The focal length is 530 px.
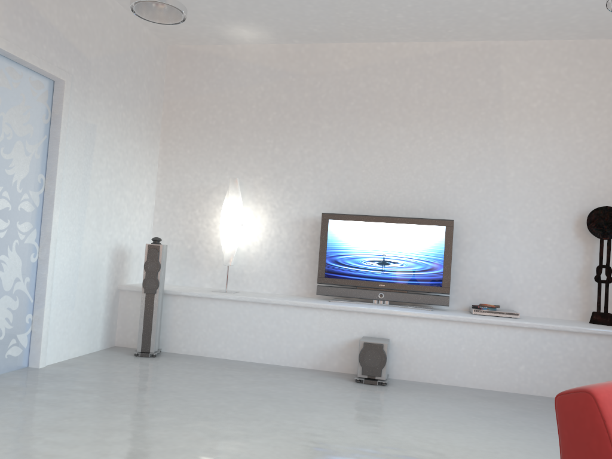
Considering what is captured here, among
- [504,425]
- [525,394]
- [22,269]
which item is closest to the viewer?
[504,425]

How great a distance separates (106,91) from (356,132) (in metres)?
2.61

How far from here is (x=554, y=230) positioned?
5.37 meters

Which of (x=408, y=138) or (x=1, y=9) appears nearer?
(x=1, y=9)

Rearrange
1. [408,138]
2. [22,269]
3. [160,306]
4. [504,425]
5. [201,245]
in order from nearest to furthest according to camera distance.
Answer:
[504,425] < [22,269] < [160,306] < [408,138] < [201,245]

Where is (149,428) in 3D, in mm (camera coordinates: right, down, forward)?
(-952, 1214, 3228)

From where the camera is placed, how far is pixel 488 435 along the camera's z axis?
354 centimetres

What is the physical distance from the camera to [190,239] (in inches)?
243

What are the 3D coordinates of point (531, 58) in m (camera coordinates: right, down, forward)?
(2.34, -1.77, 5.51)

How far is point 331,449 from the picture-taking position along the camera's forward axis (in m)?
3.10

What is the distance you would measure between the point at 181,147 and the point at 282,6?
2.07m

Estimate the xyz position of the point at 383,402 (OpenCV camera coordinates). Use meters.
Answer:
(0.62, 1.36, 4.18)

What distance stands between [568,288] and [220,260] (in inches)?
145

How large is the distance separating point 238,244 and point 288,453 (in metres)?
3.01

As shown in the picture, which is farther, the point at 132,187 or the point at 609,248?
the point at 132,187

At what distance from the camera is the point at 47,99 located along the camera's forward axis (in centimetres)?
454

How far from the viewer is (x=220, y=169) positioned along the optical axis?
6148 millimetres

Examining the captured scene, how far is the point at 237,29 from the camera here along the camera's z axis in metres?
5.77

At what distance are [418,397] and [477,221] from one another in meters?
2.04

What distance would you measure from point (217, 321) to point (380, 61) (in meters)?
3.31

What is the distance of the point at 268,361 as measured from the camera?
17.4 ft

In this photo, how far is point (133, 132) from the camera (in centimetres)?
575
